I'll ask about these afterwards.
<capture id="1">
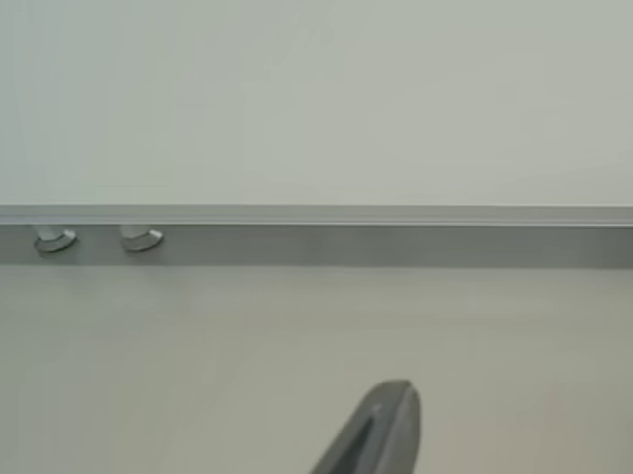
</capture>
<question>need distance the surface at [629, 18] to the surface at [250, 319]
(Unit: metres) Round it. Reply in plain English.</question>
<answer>I get 0.38 metres.</answer>
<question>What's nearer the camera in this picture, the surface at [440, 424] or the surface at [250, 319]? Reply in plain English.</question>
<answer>the surface at [440, 424]</answer>
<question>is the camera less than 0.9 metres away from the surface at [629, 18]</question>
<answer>Yep.</answer>
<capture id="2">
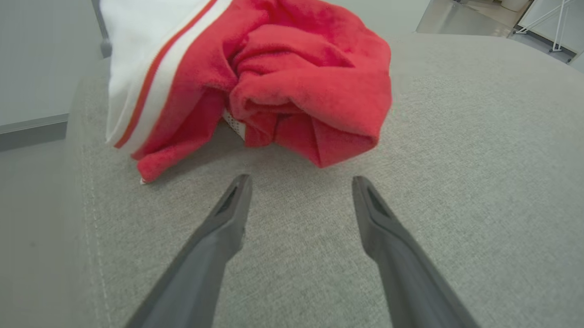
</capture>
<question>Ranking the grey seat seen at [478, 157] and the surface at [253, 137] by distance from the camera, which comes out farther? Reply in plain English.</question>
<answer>Farther: the grey seat seen at [478, 157]</answer>
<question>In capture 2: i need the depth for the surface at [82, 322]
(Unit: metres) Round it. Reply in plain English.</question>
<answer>The depth is 0.13 metres.</answer>
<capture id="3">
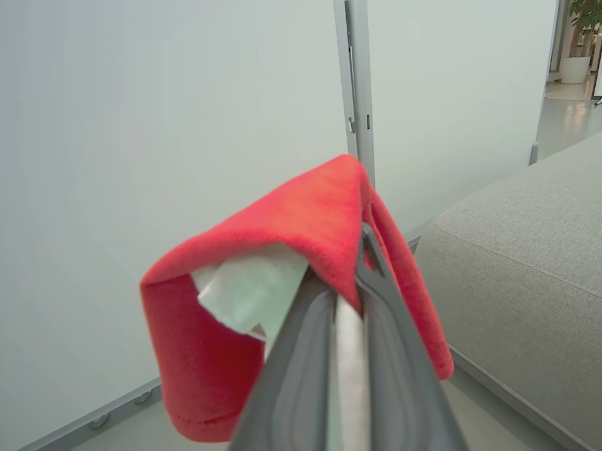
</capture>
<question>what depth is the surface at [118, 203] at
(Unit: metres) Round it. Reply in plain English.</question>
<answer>It's roughly 0.51 metres from the lens.</answer>
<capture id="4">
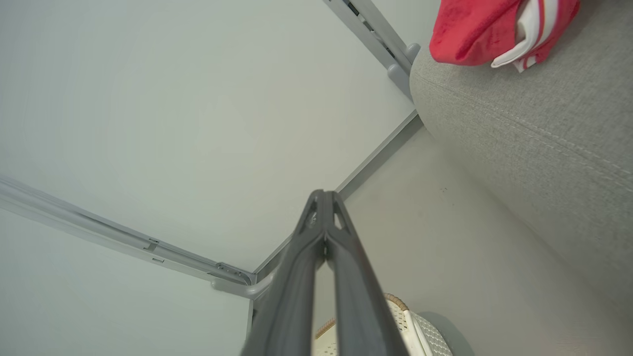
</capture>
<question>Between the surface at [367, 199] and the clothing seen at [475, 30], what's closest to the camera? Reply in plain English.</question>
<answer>Pretty sure it's the clothing seen at [475, 30].</answer>
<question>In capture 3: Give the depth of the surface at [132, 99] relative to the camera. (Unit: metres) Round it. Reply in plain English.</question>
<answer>Estimated at 0.47 metres.</answer>
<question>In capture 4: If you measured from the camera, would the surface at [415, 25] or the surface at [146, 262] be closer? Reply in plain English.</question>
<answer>It's the surface at [415, 25].</answer>
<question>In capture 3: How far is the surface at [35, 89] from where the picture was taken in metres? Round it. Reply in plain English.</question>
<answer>0.41 metres.</answer>
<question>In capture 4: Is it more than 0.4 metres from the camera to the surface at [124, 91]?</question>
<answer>Yep.</answer>
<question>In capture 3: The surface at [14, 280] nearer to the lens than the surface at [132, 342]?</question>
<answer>Yep.</answer>
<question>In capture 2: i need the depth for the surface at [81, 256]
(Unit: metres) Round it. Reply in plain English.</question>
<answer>Maybe 0.15 metres.</answer>
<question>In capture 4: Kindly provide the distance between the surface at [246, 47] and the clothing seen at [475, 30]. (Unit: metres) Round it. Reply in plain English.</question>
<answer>They're about 0.53 metres apart.</answer>
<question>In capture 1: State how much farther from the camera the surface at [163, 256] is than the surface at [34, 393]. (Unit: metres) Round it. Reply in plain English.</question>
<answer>The surface at [163, 256] sits 0.12 metres further back.</answer>
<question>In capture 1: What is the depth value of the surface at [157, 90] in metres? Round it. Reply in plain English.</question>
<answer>I'd say 0.64 metres.</answer>
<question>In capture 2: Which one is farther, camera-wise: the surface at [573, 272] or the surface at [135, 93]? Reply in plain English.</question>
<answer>Probably the surface at [573, 272].</answer>
